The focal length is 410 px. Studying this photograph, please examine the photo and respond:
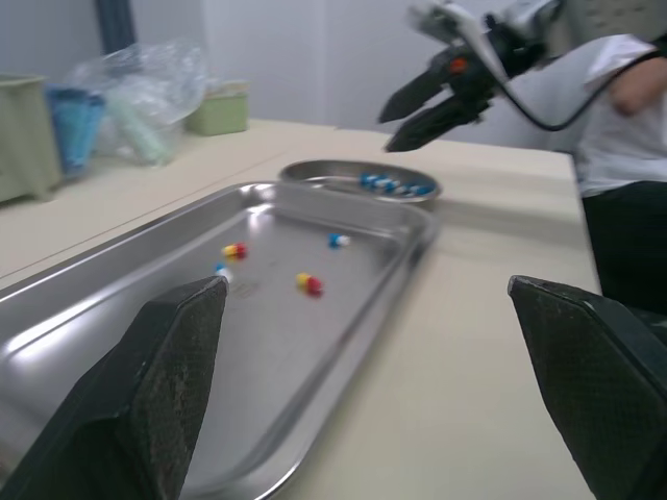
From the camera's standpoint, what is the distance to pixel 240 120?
2.341 feet

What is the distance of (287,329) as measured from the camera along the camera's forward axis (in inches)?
9.77

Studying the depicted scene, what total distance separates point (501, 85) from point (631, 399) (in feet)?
1.064

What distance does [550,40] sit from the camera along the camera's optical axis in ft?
1.117

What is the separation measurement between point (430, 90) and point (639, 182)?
0.778 metres

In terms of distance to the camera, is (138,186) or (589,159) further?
(589,159)

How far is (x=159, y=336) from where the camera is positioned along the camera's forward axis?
0.066 metres

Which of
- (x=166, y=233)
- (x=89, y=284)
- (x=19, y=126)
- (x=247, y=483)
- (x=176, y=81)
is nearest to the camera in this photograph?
(x=247, y=483)

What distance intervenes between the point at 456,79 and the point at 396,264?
6.48 inches

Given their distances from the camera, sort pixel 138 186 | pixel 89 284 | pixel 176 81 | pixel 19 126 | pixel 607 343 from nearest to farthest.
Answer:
1. pixel 607 343
2. pixel 89 284
3. pixel 19 126
4. pixel 138 186
5. pixel 176 81

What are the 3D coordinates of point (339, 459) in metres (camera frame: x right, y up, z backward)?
(0.001, -0.087, -0.169)

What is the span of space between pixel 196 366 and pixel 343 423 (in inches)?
4.94

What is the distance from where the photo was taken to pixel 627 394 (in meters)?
0.062

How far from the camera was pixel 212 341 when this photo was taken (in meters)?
0.089

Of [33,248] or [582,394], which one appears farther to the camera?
[33,248]

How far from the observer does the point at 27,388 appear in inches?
7.89

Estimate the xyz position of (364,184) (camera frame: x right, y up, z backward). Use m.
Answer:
(0.033, 0.078, -0.491)

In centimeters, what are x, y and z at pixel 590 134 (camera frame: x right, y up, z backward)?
(62.4, 28.4, -99.7)

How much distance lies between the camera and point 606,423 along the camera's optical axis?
0.067 metres

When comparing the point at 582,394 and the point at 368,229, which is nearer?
the point at 582,394

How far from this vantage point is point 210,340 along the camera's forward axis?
0.087m

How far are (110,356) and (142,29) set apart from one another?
40.23 inches

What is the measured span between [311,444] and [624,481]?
11.2 cm
